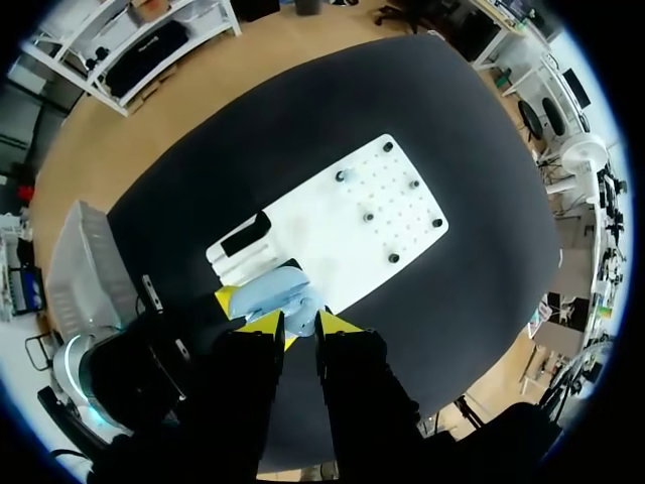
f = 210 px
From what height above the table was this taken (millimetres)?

The camera is at 260 mm.

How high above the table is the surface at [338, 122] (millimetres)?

Its height is 0 mm.

